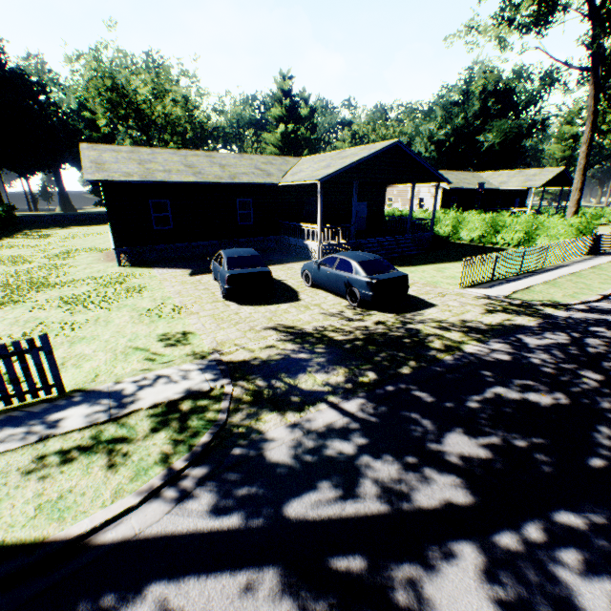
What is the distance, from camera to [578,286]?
12617 millimetres

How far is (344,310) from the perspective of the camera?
10445 mm

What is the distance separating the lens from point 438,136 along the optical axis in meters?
51.3

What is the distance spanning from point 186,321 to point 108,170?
11.4 meters

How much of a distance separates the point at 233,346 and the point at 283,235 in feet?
47.8

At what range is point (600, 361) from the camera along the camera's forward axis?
7141 mm

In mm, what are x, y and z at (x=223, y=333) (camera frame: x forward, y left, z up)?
(8750, 2338, -807)

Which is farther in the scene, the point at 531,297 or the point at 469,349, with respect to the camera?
the point at 531,297

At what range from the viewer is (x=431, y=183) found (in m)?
22.3

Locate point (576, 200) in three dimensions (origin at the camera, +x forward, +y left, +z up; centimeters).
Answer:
(2061, -1826, 712)

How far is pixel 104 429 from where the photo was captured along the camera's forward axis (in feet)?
16.5

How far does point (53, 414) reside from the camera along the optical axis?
17.7 ft

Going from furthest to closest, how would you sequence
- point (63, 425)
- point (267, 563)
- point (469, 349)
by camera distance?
point (469, 349)
point (63, 425)
point (267, 563)

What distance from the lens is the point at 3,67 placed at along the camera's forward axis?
48906mm

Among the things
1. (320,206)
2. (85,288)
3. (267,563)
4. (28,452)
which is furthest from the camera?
(320,206)

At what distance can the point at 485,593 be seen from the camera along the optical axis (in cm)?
300

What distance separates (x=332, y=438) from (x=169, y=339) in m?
5.59

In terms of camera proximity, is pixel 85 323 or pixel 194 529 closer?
pixel 194 529

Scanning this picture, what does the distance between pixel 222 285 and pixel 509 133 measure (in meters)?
54.2

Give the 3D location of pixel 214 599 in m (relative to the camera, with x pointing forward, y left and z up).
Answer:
(2.97, 0.89, -2.85)

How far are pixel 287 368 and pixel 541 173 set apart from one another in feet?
151

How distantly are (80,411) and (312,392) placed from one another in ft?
13.8

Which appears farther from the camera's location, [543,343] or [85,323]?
[85,323]
